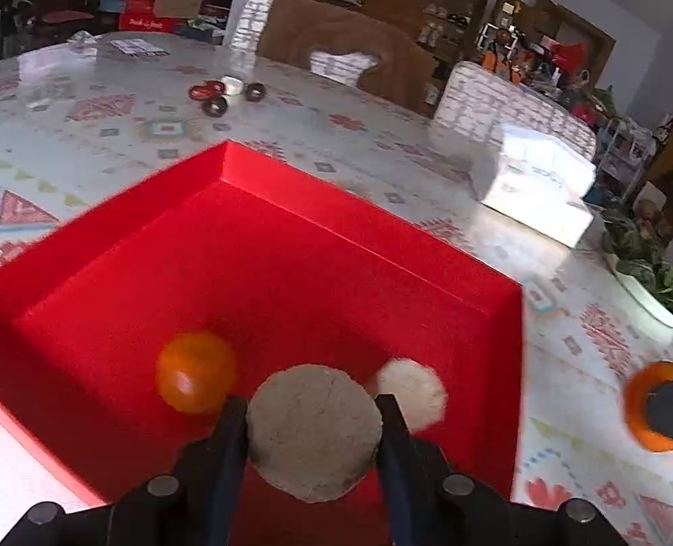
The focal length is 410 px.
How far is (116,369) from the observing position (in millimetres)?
157

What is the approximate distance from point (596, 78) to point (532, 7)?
3.532ft

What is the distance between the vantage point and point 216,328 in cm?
19.3

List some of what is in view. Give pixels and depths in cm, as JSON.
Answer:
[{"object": "red tray", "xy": [247, 223], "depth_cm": 26.6}, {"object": "grey round fruit", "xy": [312, 432], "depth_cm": 9.8}, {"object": "orange", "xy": [196, 372], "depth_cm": 14.2}]

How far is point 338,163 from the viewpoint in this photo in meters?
0.396

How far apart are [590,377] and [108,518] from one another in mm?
322

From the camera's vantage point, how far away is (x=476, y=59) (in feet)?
7.561

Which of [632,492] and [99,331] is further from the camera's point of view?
[632,492]

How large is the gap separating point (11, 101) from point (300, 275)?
395 mm

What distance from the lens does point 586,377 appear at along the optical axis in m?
0.270

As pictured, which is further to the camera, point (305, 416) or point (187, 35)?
point (187, 35)

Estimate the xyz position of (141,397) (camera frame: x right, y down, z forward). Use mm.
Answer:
(-80, 51, 152)

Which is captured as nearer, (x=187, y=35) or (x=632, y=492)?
(x=632, y=492)

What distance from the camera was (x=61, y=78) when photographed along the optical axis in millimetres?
399

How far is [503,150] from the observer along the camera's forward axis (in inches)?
16.76

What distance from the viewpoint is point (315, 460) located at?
94mm

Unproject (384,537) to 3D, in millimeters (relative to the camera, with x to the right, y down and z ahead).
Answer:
(20, 104, 139)

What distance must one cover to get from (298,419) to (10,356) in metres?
0.139
